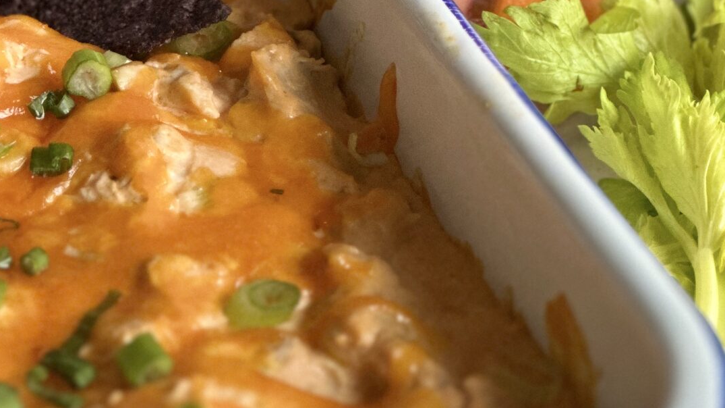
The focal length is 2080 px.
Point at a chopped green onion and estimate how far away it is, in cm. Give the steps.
Location: (262, 303)
Edges: (224, 312), (299, 295)
Size in pixels = sqrt((299 - 224)^2 + (312 - 295)^2) = 77 px
True size: about 1.3 cm
Distance = focal length * true size / size in pixels = 2080 * 1.3 / 77 = 35.1 cm
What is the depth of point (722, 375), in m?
0.307
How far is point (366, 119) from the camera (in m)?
0.394
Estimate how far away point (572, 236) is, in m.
0.330
